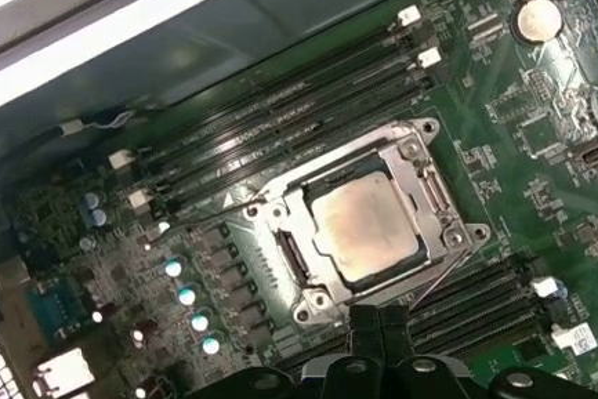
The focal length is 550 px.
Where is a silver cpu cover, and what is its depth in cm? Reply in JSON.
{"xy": [366, 224], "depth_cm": 25.4}
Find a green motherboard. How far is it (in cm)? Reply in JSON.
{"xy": [492, 72], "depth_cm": 25.8}
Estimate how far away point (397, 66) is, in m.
0.257
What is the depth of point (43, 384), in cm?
24.2
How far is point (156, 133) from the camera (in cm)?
26.5
